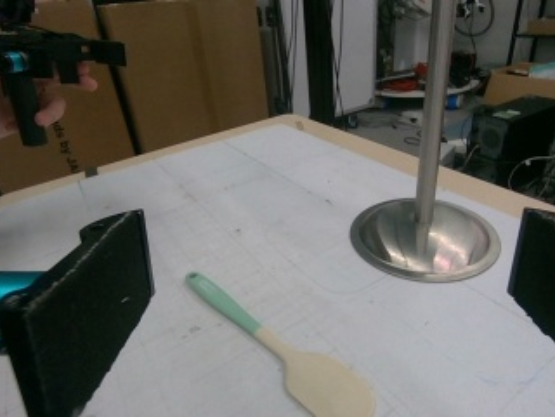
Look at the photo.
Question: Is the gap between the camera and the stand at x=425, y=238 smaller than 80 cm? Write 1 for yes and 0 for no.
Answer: 1

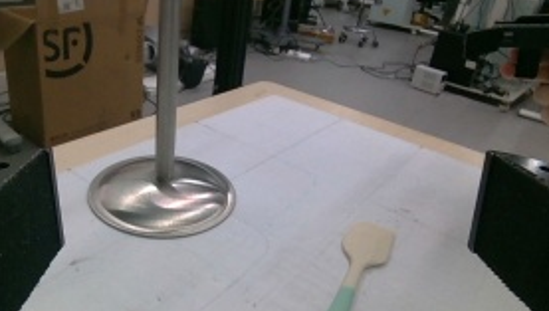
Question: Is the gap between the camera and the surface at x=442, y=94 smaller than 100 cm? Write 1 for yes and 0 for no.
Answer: 0

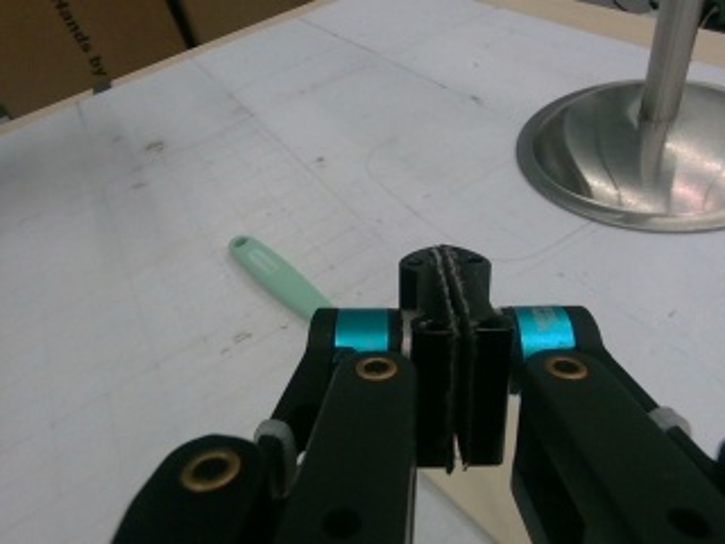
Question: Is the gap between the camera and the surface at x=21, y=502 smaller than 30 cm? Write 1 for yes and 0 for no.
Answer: 1

